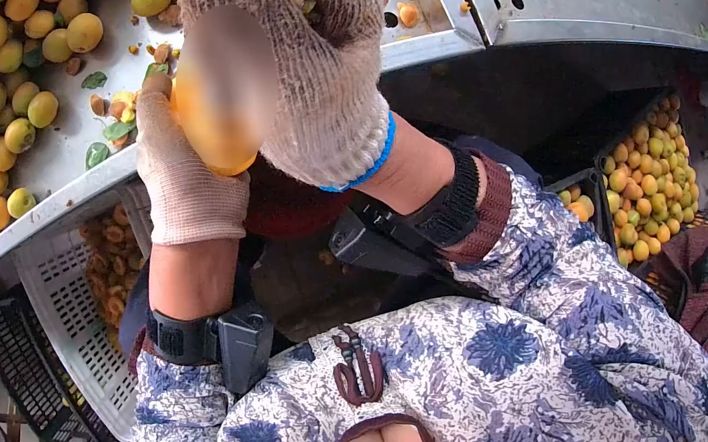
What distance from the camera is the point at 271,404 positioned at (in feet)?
0.666

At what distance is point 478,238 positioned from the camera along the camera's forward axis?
7.46 inches

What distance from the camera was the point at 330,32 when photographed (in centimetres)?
9.9

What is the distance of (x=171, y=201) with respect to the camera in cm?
17.6

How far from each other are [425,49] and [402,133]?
0.520 ft

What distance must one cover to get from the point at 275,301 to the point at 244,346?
0.596m

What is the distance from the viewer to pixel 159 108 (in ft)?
0.582

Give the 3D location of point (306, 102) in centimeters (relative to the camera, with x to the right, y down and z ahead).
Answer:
(-1.4, -3.6, 9.5)

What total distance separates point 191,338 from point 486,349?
0.658 feet

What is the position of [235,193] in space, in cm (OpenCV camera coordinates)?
(-7.7, -1.8, 20.9)

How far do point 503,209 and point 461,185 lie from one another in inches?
1.37

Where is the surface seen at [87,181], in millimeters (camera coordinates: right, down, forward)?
(-263, -42, 254)

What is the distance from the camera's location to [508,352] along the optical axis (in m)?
0.182

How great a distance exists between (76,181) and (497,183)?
0.372 meters

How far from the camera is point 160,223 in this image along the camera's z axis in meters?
0.178

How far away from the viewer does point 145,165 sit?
0.575 feet

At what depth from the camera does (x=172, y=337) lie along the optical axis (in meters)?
0.198
